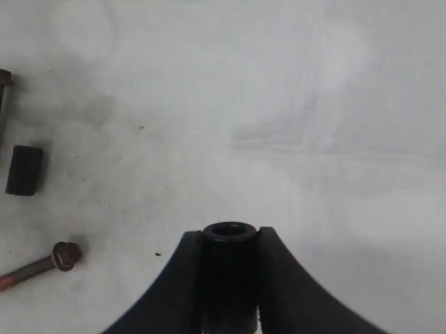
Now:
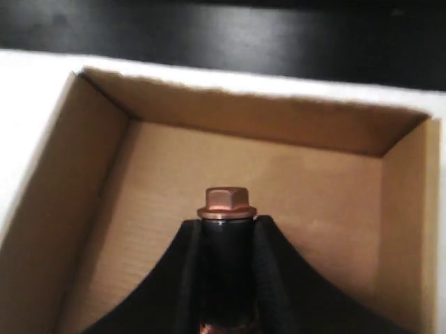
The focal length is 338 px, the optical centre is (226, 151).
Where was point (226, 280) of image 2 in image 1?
moved
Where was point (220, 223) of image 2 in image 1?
moved
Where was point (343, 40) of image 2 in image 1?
out of view
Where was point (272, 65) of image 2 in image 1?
out of view
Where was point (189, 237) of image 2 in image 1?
on the gripper
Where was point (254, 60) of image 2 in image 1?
out of view
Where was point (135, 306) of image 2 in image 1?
on the gripper
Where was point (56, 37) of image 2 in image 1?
out of view
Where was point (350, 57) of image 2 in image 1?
out of view
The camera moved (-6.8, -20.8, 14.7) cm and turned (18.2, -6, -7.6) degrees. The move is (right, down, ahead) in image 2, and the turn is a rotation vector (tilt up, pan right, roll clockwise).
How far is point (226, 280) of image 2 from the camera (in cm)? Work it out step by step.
Same point in image 1: it moved, so can't triangulate
Estimated depth ≈ 10.5 cm
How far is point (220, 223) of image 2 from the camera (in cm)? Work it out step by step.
Same point in image 1: it moved, so can't triangulate
Estimated depth ≈ 10.7 cm
